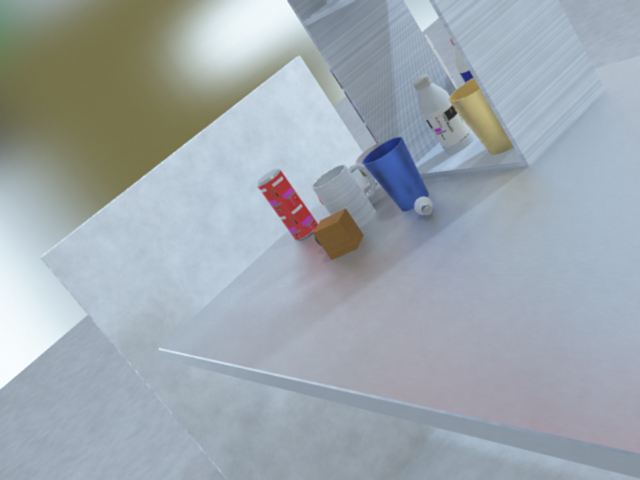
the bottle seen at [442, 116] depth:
1.32 metres
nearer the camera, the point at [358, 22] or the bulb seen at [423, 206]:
the bulb seen at [423, 206]
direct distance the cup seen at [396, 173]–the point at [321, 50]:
0.26 metres
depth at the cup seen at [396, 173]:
1.24 metres
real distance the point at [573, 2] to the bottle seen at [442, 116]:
4.07 metres
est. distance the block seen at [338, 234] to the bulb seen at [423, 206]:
0.15 metres
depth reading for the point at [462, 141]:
1.34 metres
